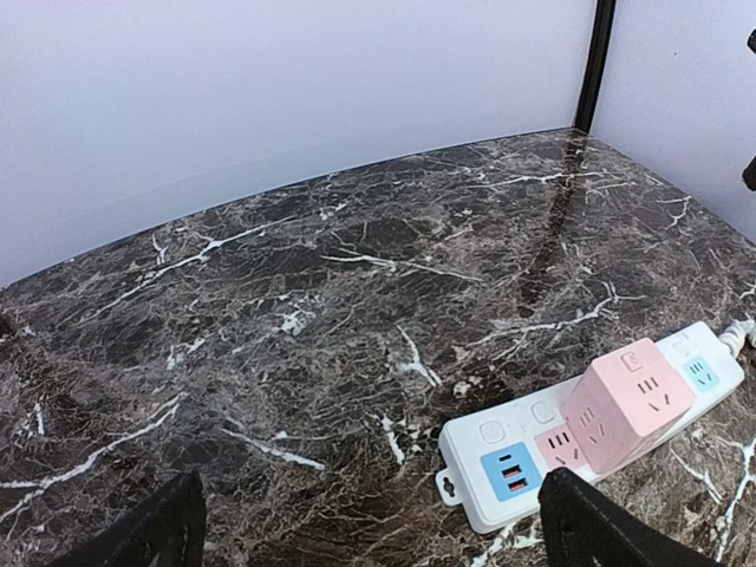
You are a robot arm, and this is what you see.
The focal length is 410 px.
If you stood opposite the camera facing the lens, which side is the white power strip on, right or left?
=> left
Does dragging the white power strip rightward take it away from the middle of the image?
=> yes
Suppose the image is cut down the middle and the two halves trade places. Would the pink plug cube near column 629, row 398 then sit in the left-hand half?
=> yes
